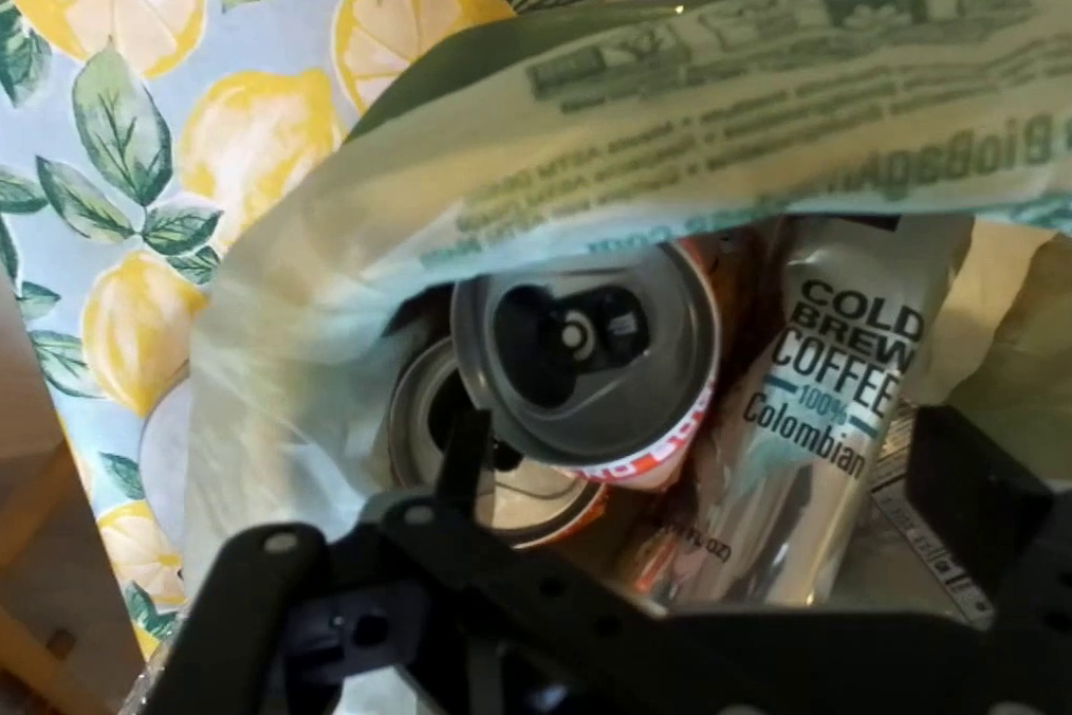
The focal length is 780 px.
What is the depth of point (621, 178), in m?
0.107
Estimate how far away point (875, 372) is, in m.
0.188
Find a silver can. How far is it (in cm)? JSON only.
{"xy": [586, 332], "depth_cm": 15.5}
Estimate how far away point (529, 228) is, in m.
0.110
